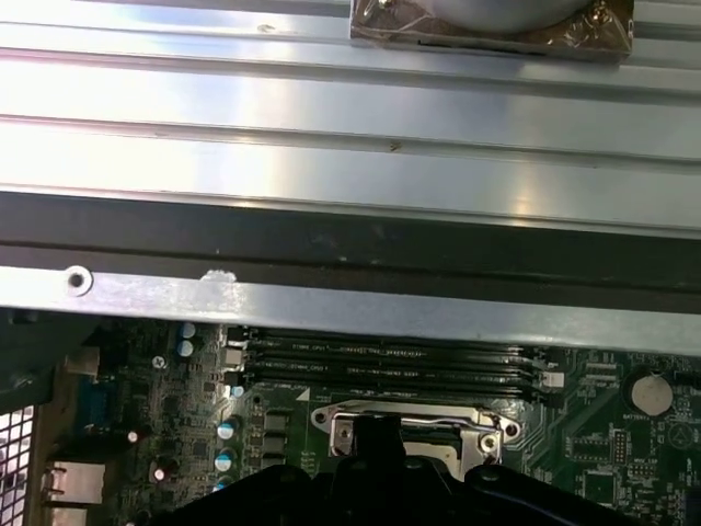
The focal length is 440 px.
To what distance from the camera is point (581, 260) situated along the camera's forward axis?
0.225 feet

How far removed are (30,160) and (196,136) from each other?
0.311 ft

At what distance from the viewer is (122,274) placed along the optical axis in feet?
0.23

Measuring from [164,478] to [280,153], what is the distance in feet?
0.58

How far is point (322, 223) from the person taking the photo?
0.223ft

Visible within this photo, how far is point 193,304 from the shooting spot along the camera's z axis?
0.07 m

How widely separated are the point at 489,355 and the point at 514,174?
0.350 ft

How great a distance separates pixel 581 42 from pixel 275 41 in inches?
6.86

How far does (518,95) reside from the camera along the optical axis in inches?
9.92

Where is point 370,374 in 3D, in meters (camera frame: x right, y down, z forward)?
(0.011, 0.052, 0.214)

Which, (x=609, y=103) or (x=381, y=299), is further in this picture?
(x=609, y=103)

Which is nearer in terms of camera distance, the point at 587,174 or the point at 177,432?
the point at 177,432

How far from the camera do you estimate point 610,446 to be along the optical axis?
0.21 metres

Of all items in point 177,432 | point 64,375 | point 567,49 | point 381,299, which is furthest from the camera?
point 567,49

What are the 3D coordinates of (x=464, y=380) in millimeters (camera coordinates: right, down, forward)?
(58, 55, 213)

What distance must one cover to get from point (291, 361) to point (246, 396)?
0.03 meters

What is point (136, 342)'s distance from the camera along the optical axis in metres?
0.22

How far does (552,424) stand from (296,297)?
0.20 m

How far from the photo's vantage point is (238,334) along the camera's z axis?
201mm

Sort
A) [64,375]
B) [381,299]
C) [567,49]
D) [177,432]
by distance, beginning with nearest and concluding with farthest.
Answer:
1. [381,299]
2. [64,375]
3. [177,432]
4. [567,49]

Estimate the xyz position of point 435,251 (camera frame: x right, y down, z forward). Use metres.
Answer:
(0.014, -0.003, 0.068)

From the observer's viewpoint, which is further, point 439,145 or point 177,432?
point 439,145

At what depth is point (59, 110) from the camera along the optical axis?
0.25 metres
